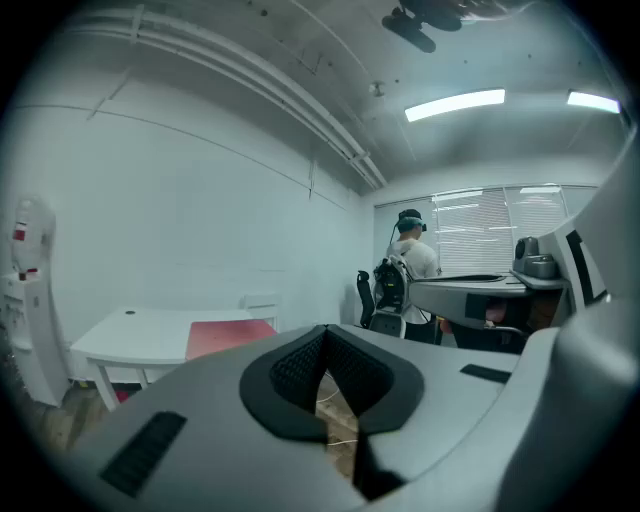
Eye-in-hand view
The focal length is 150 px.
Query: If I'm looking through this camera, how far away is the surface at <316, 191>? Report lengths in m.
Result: About 1.88 m
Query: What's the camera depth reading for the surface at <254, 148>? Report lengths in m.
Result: About 1.23 m
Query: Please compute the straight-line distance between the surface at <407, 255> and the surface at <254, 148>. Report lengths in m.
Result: About 1.63 m
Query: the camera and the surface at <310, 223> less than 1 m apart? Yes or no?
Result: No
